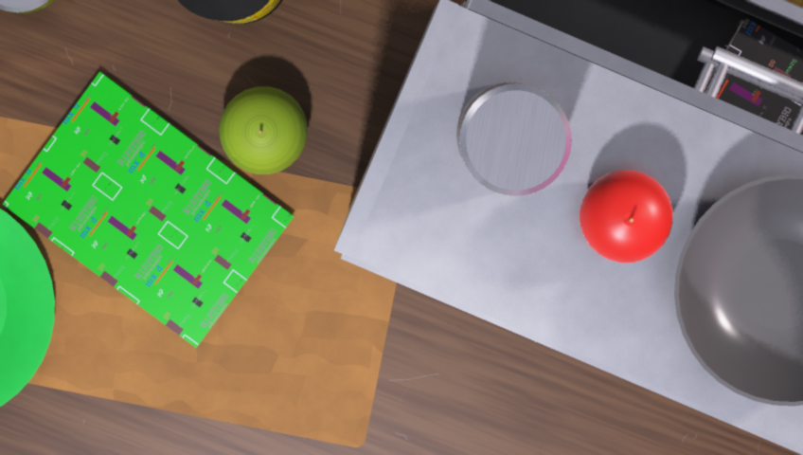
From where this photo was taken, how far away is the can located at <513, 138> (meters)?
1.58 m
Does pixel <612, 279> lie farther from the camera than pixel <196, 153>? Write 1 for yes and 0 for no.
0
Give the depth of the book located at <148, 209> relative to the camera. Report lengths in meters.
2.10 m
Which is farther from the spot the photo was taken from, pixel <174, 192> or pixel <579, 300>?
pixel <174, 192>
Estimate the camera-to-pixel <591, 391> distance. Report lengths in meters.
2.12 m
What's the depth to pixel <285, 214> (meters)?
2.10 m
